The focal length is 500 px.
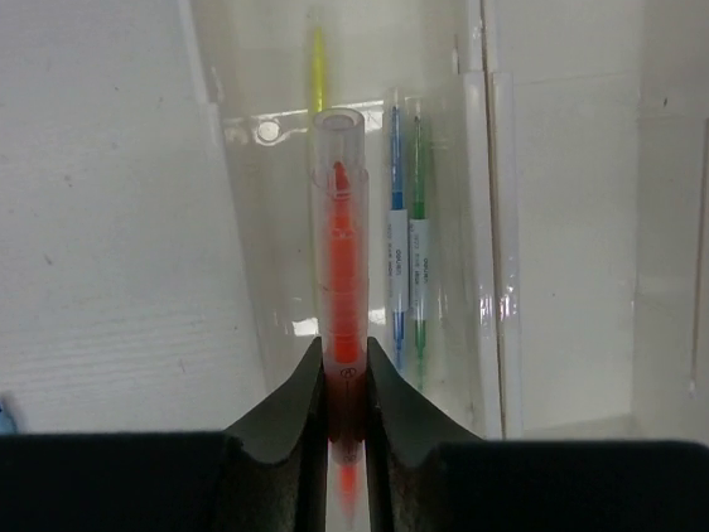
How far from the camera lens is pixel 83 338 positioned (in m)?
0.241

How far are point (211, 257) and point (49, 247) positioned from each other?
0.246ft

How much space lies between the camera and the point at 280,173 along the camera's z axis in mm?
226

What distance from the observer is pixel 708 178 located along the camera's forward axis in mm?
195

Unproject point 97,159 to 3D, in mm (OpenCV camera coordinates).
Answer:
(-116, -48, 223)

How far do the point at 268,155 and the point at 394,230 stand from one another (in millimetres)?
66

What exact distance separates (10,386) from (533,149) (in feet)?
0.920

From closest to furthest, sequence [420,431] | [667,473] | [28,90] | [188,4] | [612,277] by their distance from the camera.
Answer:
[667,473] → [420,431] → [188,4] → [28,90] → [612,277]

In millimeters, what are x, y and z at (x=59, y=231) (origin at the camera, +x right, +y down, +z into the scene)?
(-137, -16, 229)

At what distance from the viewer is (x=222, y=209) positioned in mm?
231

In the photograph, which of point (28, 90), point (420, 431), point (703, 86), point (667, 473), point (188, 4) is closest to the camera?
point (667, 473)

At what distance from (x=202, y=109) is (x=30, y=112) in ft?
0.245

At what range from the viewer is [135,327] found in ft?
0.794

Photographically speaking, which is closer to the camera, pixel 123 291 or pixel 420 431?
pixel 420 431

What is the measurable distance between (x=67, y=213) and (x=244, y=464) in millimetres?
226

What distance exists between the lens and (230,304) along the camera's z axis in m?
0.242

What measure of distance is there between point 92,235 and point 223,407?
10.7 cm

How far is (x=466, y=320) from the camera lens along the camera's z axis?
0.208 meters

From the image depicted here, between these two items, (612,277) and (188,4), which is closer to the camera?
(188,4)

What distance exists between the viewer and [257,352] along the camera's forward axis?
0.249 metres

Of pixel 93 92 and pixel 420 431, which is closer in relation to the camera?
pixel 420 431

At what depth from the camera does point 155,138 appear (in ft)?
0.729

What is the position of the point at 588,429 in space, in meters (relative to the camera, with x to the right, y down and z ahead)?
(0.128, 0.089, 0.269)
